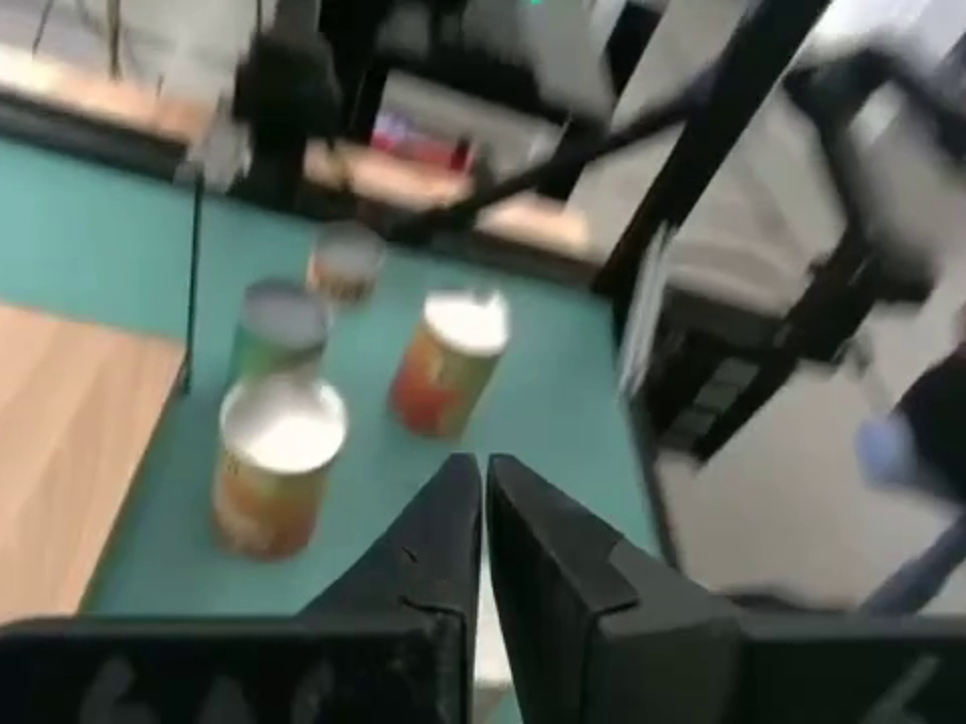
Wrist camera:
Query: How big is the gap between the gripper tips and the can near column 282, row 421 in inches? Tell me briefly.
Result: 10.0 inches.
